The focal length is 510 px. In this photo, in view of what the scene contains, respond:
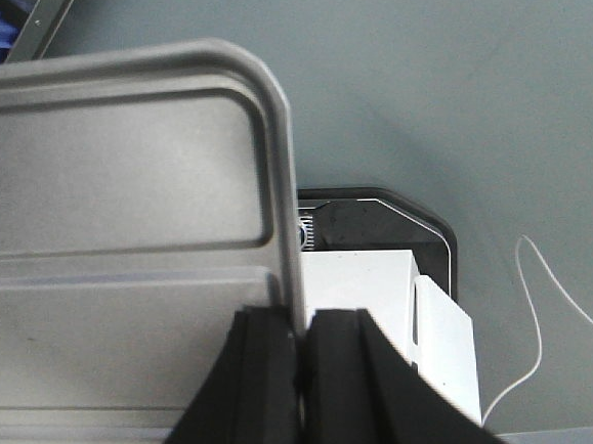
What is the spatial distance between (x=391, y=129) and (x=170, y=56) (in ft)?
2.801

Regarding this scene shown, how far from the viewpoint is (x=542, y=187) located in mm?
944

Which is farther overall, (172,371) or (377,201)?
(377,201)

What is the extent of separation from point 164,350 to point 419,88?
0.861 meters

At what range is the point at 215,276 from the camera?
119 millimetres

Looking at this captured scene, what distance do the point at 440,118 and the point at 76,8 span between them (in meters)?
0.862

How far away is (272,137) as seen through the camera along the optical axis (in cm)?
11.8

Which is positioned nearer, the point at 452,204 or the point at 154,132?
the point at 154,132

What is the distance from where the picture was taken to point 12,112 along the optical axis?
0.120 m

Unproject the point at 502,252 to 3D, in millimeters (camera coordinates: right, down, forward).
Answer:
(394, 58, 980)

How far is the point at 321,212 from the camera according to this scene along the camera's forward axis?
1016 mm

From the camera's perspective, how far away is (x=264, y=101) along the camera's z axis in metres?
0.115

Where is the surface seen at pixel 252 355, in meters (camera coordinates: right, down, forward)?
(-0.008, 0.025, 0.097)

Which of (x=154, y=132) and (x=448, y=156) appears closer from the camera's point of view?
(x=154, y=132)

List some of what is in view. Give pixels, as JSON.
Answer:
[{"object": "thin white cable", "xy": [534, 315]}]

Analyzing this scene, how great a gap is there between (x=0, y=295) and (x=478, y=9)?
0.961m

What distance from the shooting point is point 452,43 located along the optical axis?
90.2cm

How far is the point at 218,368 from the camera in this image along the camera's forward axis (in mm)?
94
